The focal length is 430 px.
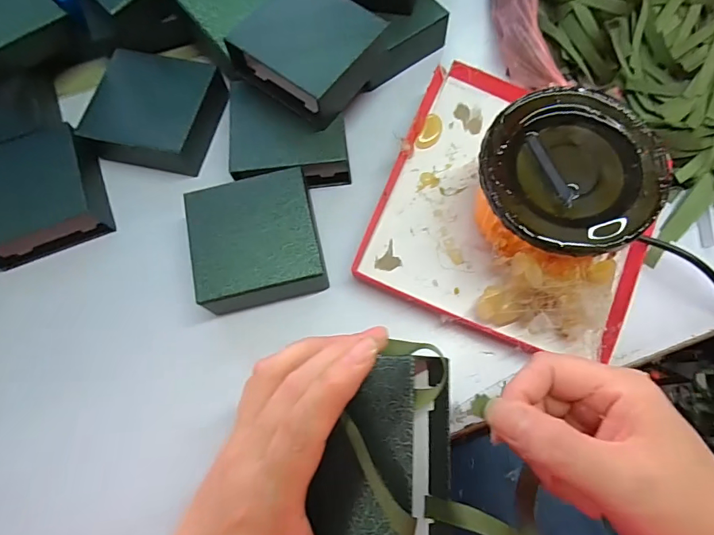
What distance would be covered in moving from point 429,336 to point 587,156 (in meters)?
0.165

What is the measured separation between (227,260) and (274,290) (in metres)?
0.044

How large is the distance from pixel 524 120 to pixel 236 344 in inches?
10.42

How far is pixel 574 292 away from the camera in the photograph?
271mm

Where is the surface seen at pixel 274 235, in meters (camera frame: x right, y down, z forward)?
(-0.059, -0.024, 0.315)

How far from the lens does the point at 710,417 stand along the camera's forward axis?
2.652 feet

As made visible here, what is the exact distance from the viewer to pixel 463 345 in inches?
12.45

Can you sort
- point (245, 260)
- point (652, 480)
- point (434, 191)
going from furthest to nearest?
point (434, 191)
point (245, 260)
point (652, 480)

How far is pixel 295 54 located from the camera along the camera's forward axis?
0.321 metres

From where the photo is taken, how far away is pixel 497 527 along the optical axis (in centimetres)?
19.5

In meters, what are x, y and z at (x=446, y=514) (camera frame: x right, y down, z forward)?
(0.043, 0.118, 0.199)

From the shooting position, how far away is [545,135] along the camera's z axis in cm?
27.8

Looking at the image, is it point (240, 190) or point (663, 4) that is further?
point (663, 4)

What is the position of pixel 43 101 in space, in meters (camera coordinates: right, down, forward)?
(-0.278, -0.148, 0.396)

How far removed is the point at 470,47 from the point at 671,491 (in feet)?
1.324

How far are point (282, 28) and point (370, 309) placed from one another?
223mm

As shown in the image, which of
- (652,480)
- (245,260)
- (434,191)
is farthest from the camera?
(434,191)

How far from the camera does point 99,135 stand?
36.0cm

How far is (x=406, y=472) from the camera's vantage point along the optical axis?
0.593 ft

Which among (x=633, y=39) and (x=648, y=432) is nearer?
(x=648, y=432)

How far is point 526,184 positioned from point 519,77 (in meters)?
0.169

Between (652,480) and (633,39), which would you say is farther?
(633,39)

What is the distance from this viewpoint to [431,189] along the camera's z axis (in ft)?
1.138
